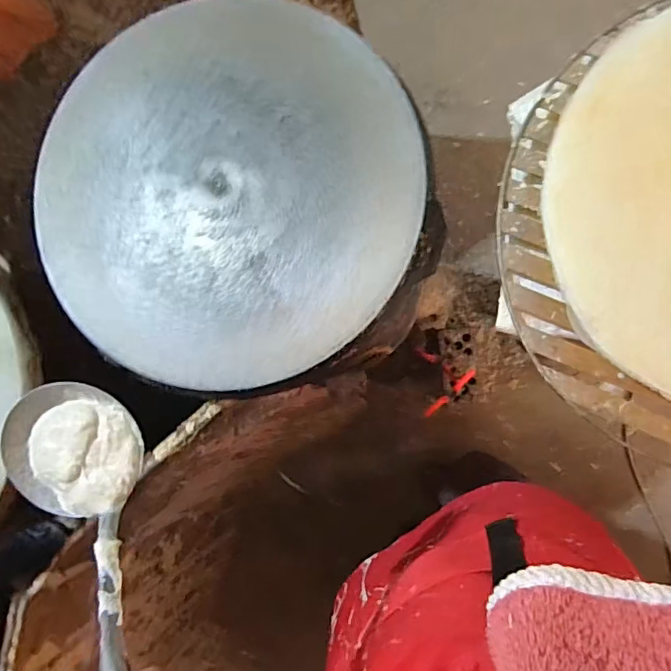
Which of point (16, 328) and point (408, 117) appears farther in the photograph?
point (16, 328)

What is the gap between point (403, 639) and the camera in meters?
0.40

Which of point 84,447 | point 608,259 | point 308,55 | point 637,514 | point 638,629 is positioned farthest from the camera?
point 637,514

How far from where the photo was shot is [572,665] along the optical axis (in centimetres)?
18.0

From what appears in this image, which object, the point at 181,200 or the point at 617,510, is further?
the point at 617,510

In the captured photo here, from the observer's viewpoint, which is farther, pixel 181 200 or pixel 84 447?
pixel 181 200

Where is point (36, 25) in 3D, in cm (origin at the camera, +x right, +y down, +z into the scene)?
(-35.4, -37.1, 70.2)

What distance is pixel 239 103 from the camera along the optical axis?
1.750 feet

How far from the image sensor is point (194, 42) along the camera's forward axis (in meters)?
0.55

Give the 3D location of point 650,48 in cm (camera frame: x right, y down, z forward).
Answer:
(29.0, -26.4, 47.4)

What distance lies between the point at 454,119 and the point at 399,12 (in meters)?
0.31

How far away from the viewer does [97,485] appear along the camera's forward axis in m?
0.38

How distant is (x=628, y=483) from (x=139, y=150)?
1.25m

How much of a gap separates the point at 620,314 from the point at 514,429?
935 mm

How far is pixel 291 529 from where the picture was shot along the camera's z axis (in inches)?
58.64

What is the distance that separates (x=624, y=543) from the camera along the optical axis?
3.996 feet

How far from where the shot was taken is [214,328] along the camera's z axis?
0.52 metres

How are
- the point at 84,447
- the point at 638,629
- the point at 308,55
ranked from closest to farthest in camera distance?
the point at 638,629, the point at 84,447, the point at 308,55

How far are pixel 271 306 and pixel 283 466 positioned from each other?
3.134 ft

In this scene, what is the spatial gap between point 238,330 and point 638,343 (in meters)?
0.37

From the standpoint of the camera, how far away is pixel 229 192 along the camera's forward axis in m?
0.53

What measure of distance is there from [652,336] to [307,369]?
1.041 feet

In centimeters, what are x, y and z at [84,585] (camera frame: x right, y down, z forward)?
(-33.8, 34.1, 75.6)
